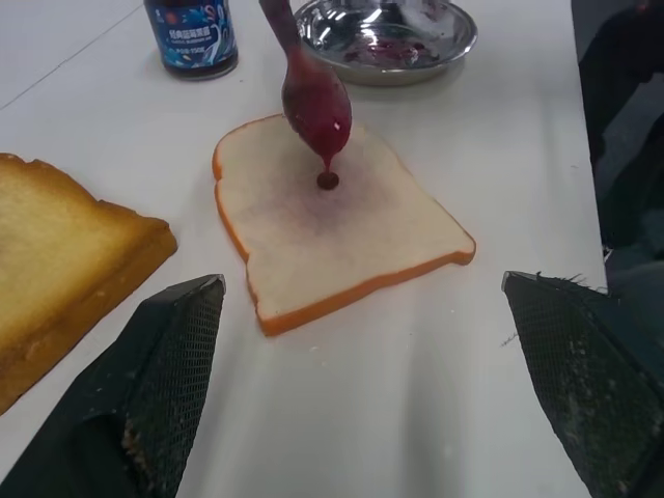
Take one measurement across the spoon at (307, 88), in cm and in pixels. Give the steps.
Actual span: about 2.4 cm
Edges: (282, 101), (335, 75)
Span in pixels = sqrt((335 - 282)^2 + (101 - 75)^2) = 59 px
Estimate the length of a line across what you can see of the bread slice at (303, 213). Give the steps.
Actual span: about 10.2 cm
Edges: (232, 240), (409, 174)
Span in pixels = sqrt((409 - 232)^2 + (240 - 174)^2) = 189 px
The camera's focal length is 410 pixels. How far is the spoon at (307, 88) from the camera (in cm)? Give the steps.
Depth = focal length * actual span / span in pixels = 410 * 2.4 / 59 = 16.7 cm
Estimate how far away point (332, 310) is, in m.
0.18
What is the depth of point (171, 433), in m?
0.07
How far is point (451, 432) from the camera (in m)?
0.15
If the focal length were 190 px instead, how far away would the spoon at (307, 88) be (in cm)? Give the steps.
Depth = focal length * actual span / span in pixels = 190 * 2.4 / 59 = 7.7 cm
